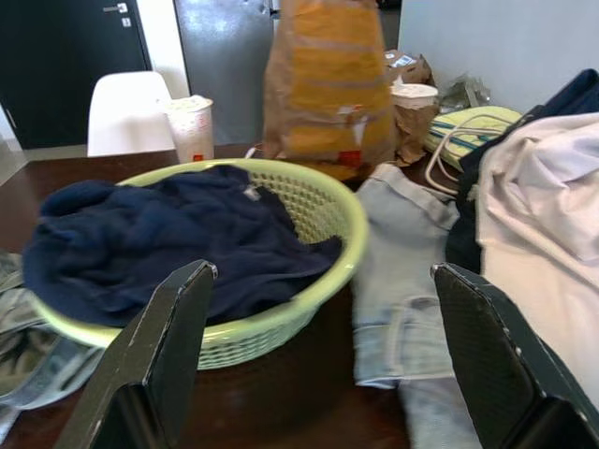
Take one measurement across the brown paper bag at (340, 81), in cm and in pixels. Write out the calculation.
Actual size: about 17.8 cm
Endpoints: (265, 81), (386, 81)
Size in pixels = 386 - 265 = 121 px
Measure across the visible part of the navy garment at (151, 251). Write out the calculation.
Actual size: about 24.7 cm
Endpoints: (23, 267), (295, 235)
Size in pixels = sqrt((295 - 23)^2 + (267 - 235)^2) = 274 px
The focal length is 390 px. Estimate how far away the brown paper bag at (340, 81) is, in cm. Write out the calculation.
Distance from the camera = focal length * actual size / size in pixels = 390 * 17.8 / 121 = 57.4 cm
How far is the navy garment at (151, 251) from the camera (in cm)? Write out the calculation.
Distance from the camera = focal length * actual size / size in pixels = 390 * 24.7 / 274 = 35.2 cm
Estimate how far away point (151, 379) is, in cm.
6.7
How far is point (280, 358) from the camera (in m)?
0.357
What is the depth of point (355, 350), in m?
0.363
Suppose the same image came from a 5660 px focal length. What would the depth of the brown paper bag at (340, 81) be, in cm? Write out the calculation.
Distance from the camera = focal length * actual size / size in pixels = 5660 * 17.8 / 121 = 832.6 cm
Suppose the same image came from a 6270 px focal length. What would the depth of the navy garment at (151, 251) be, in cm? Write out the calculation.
Distance from the camera = focal length * actual size / size in pixels = 6270 * 24.7 / 274 = 565.2 cm
